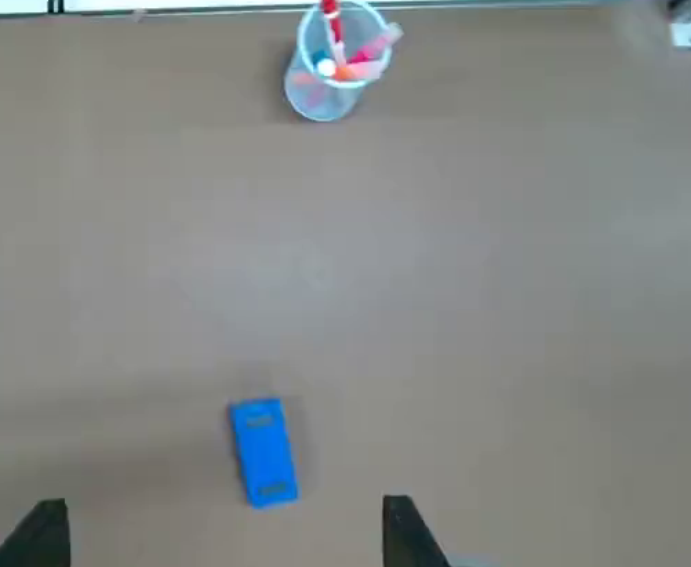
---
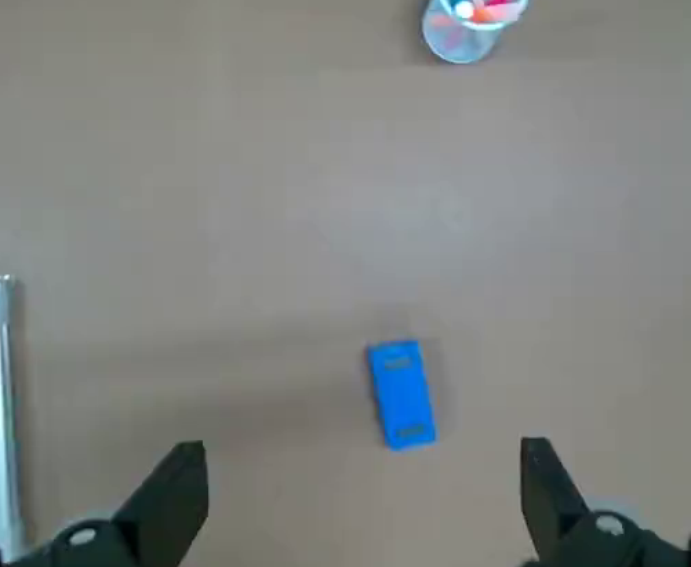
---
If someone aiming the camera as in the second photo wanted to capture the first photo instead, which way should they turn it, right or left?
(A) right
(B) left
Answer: A
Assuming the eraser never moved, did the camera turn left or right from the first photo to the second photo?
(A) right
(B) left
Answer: B
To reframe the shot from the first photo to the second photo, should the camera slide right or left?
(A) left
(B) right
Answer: A
